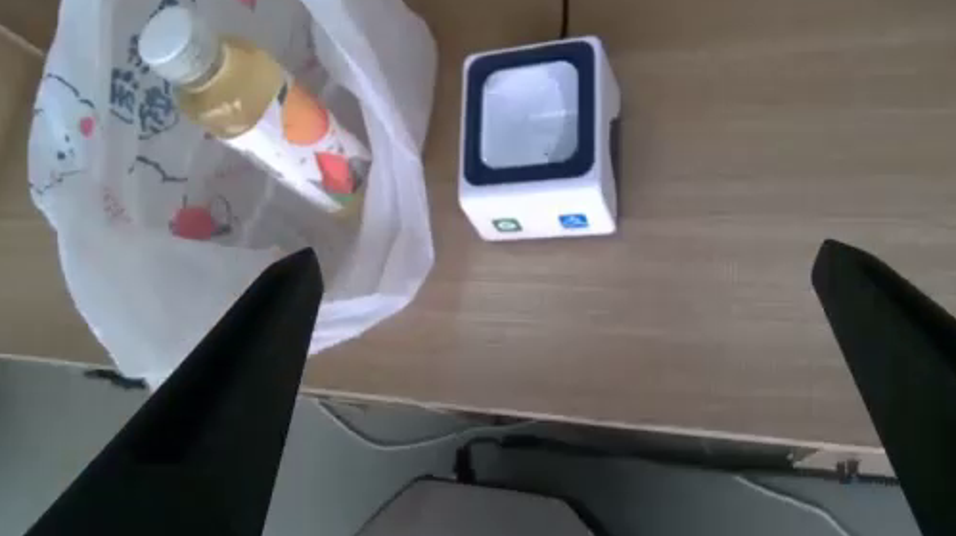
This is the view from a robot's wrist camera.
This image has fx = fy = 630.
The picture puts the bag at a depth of 49.0 cm.
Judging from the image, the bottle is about 16.7 cm long.
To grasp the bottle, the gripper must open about 5.6 cm.
